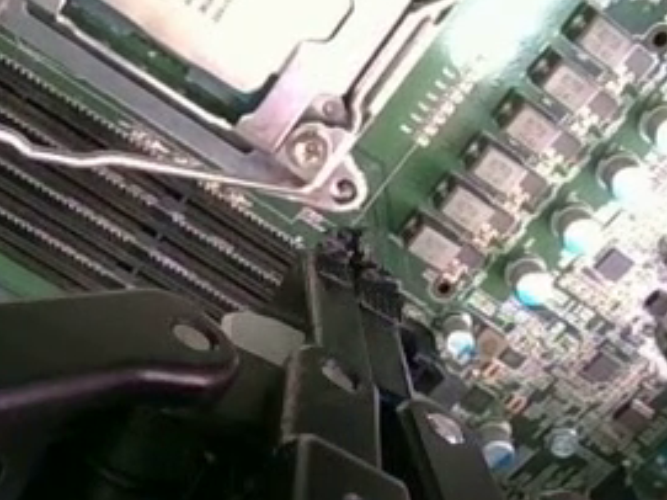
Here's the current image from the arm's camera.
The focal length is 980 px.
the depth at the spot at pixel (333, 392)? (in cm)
11.6
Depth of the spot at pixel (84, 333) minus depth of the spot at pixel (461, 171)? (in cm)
-11.0
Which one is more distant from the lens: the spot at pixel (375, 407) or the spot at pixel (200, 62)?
spot at pixel (200, 62)
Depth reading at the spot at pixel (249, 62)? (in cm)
19.1
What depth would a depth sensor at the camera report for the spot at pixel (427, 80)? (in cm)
20.2
